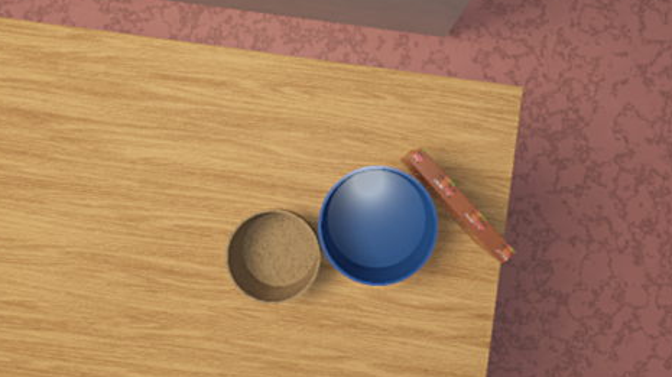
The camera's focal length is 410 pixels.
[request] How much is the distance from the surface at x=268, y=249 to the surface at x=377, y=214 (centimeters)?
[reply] 15.5
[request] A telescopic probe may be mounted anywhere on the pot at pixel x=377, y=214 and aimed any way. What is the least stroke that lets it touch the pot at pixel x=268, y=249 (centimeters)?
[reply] 0.6
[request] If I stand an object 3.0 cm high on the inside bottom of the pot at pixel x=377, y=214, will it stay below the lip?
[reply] yes
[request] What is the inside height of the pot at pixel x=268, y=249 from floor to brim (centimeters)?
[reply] 4.3
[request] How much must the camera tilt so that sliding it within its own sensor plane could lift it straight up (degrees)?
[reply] 84
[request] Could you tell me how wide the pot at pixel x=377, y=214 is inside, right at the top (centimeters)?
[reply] 13.7
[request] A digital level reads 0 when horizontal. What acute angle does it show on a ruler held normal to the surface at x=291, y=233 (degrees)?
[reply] 90
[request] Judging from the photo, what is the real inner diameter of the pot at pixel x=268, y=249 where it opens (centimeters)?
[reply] 11.2
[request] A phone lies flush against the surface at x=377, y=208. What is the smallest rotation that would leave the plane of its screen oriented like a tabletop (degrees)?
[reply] 0
